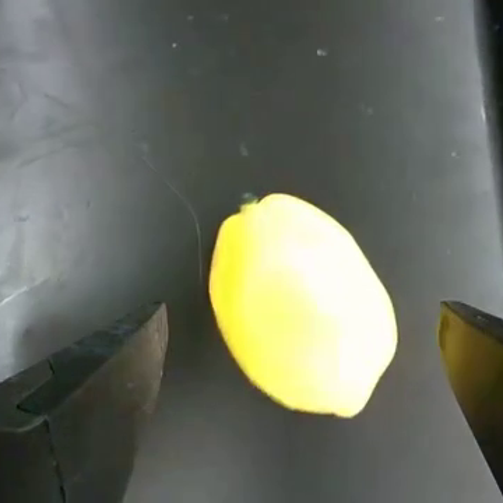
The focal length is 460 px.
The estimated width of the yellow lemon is 5.0 cm.
